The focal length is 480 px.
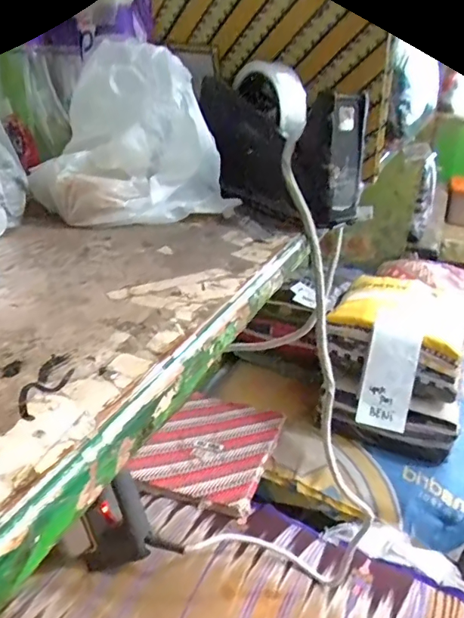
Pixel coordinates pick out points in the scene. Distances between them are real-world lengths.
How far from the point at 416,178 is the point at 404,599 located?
119.2 cm

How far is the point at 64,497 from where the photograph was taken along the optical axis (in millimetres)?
162

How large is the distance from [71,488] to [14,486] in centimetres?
1.8

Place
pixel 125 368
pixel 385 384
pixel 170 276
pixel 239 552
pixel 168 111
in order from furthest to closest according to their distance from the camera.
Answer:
pixel 385 384 > pixel 239 552 > pixel 168 111 > pixel 170 276 > pixel 125 368

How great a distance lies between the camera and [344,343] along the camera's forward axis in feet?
2.92

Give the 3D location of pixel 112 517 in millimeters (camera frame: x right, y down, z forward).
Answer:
(-155, 269, 624)

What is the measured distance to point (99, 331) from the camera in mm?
243

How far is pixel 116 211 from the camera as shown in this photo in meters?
0.37

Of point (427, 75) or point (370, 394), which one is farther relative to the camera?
point (370, 394)

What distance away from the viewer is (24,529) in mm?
147

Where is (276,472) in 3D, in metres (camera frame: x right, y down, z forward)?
(0.083, 0.307, 0.907)

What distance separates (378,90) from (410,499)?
27.01 inches

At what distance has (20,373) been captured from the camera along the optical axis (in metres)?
0.21

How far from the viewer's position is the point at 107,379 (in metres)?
0.21

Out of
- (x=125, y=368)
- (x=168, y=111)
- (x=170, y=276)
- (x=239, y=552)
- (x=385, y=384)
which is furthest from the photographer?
(x=385, y=384)

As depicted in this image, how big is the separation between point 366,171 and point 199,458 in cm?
54.4

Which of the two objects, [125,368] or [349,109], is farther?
[349,109]

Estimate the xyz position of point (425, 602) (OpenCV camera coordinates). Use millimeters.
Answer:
(249, 378, 623)

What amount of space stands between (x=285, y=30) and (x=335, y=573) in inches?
25.31

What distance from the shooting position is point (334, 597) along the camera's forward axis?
61.3cm

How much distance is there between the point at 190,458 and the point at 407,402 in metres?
0.39

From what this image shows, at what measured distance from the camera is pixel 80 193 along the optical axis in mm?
367

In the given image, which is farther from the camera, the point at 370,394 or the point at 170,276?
the point at 370,394
